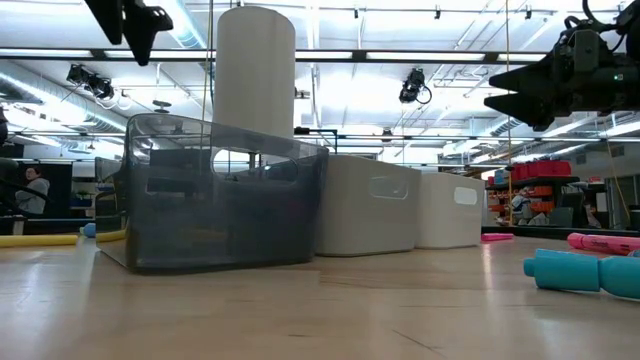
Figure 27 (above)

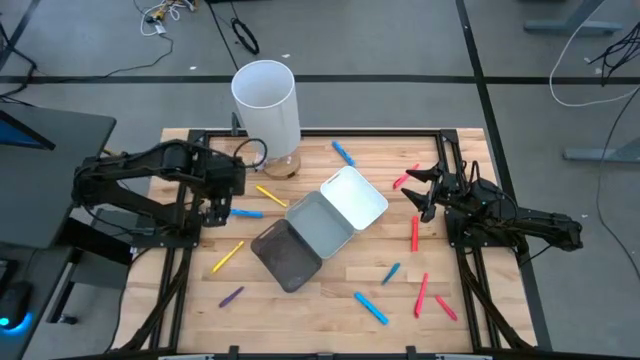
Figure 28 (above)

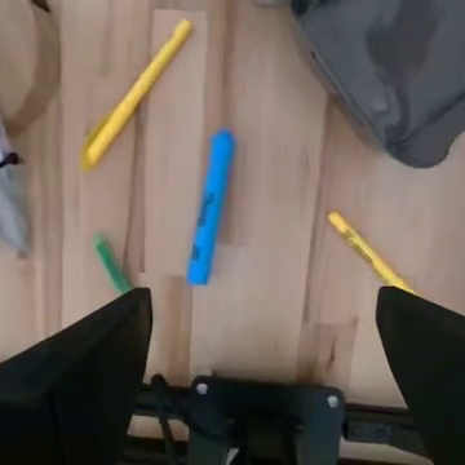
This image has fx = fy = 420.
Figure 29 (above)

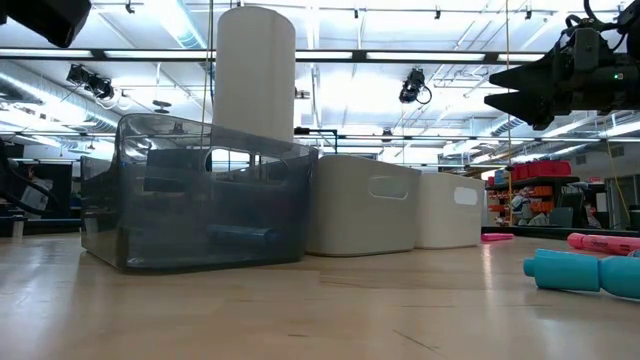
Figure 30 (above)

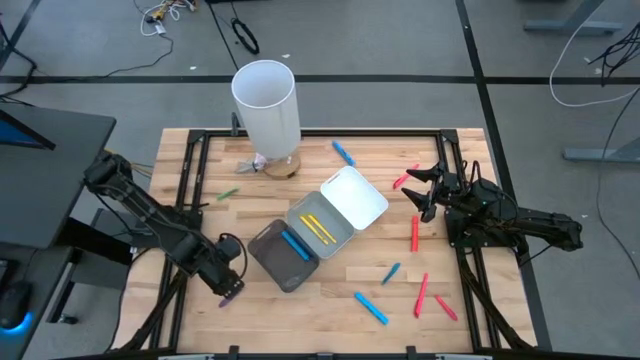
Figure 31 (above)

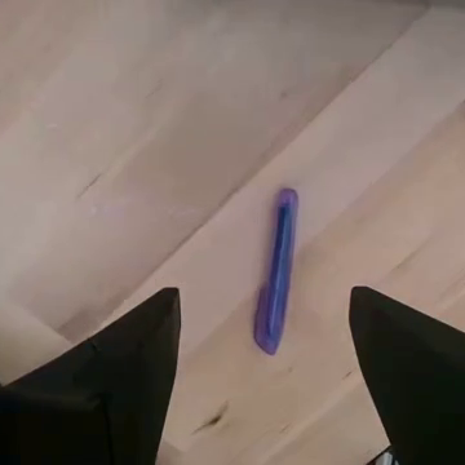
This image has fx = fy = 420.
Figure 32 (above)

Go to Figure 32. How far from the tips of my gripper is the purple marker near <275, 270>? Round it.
4 in.

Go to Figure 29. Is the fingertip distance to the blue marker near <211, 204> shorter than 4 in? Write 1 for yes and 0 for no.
0

